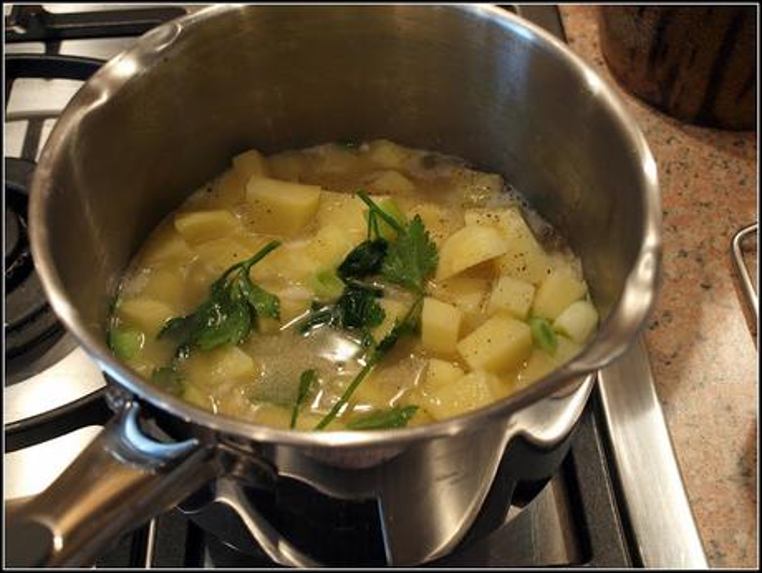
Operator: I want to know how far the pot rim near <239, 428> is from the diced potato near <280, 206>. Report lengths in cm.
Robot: approx. 17.4 cm
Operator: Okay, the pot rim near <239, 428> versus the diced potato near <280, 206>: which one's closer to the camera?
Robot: the pot rim
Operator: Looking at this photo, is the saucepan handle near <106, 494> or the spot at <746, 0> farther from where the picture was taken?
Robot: the spot at <746, 0>
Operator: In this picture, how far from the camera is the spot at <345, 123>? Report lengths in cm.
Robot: approx. 53.9 cm
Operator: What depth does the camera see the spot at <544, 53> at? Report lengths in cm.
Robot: approx. 45.6 cm
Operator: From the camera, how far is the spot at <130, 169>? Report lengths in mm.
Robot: approx. 482 mm
